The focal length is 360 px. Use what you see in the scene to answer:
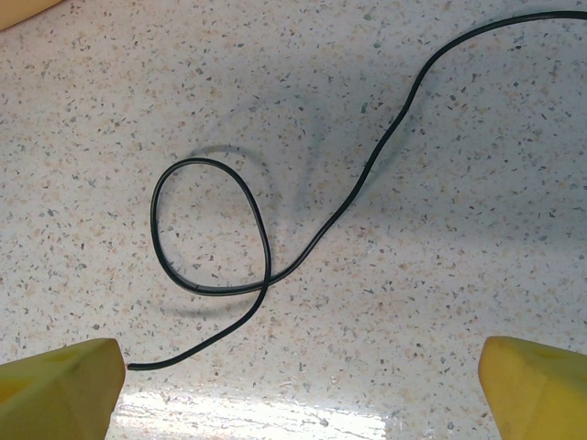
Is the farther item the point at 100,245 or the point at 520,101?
the point at 100,245

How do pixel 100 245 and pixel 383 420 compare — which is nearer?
pixel 383 420

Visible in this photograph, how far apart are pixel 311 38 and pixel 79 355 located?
7.53 inches

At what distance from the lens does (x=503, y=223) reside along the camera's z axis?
18.7 centimetres

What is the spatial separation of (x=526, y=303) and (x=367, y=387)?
0.307 feet

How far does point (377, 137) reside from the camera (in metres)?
0.20

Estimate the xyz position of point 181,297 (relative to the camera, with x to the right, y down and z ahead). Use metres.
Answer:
(-0.065, 0.042, 0.204)

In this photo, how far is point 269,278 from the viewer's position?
7.63 inches

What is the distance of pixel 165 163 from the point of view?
0.21 meters

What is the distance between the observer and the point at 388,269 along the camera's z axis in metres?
0.19

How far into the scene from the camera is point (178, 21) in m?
0.21

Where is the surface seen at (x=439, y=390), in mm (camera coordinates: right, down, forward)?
(76, 87, 187)

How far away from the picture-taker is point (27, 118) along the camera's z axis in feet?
0.72

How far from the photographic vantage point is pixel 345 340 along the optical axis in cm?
19.3

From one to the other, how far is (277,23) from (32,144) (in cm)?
16.6

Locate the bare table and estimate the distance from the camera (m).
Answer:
(440, 275), 0.190 m

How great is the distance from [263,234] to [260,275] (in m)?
0.03

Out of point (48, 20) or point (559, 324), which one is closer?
point (559, 324)
